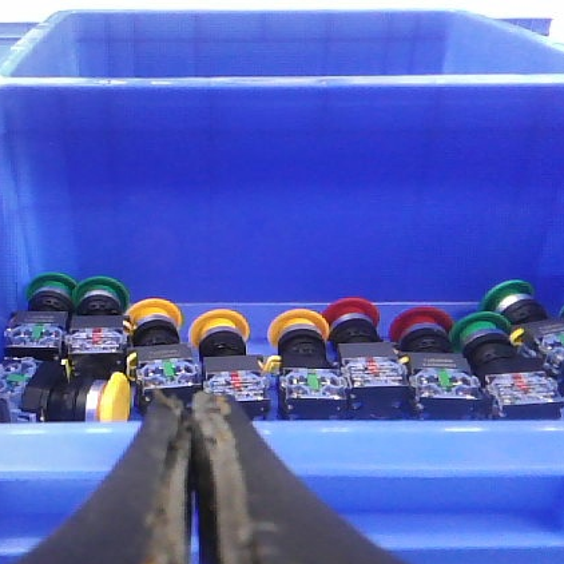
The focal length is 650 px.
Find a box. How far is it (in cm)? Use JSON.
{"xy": [76, 43], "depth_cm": 69.9}
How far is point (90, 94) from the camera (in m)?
0.398
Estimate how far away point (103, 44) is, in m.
0.699
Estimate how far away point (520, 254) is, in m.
0.459
